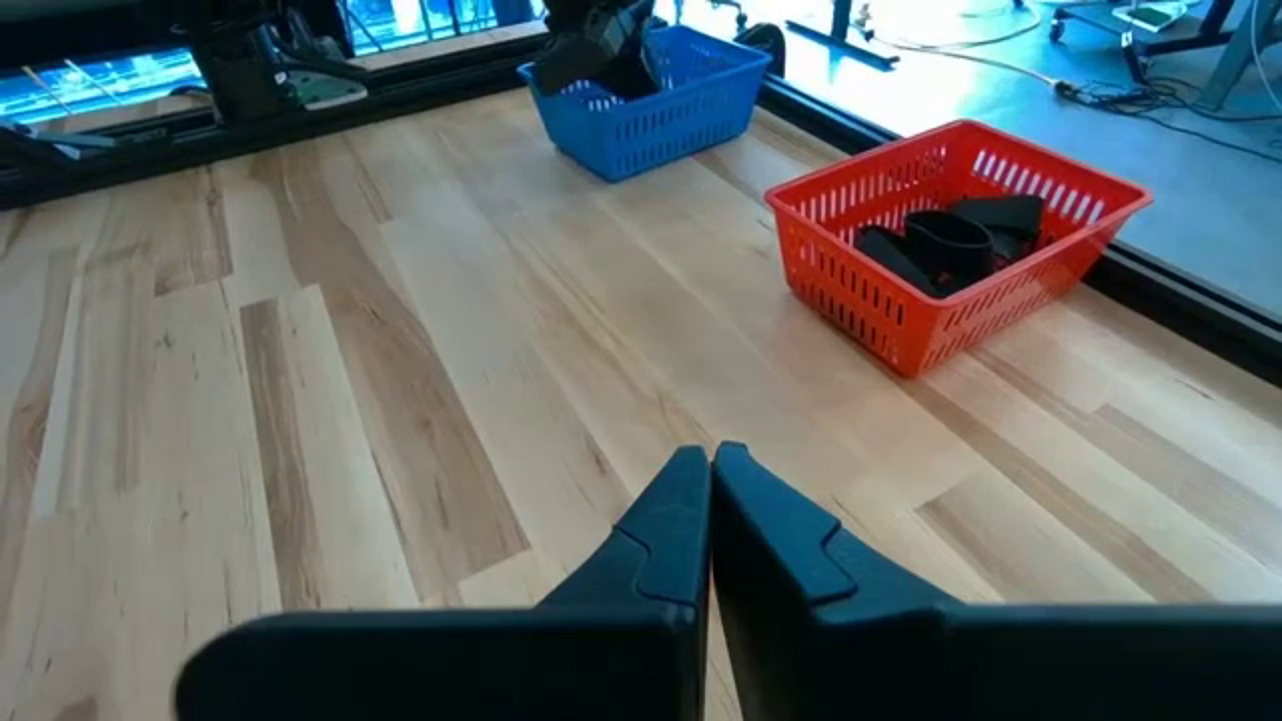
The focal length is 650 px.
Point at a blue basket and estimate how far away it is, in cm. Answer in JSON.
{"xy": [621, 137], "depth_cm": 42.2}
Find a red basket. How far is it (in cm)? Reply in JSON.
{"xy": [964, 161], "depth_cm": 37.3}
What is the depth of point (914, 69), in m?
2.883
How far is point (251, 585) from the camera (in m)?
0.240
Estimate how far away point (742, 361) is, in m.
0.317
